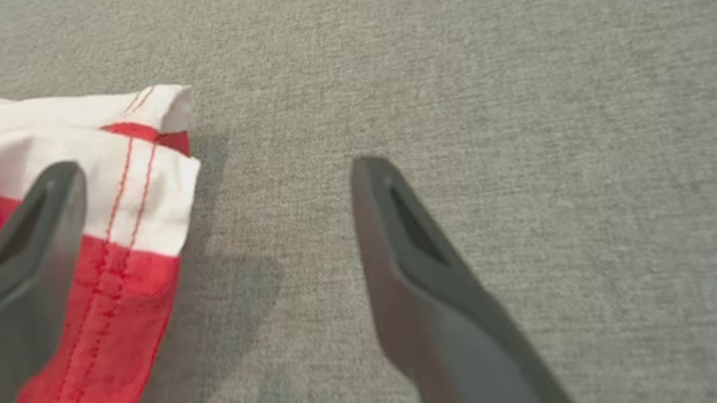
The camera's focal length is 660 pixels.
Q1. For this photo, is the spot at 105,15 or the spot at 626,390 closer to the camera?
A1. The spot at 626,390.

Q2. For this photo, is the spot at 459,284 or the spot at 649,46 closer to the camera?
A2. The spot at 459,284.

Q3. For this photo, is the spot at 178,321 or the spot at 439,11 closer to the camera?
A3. The spot at 178,321.

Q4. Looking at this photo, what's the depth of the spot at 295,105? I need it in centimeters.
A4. 21.0 centimeters.

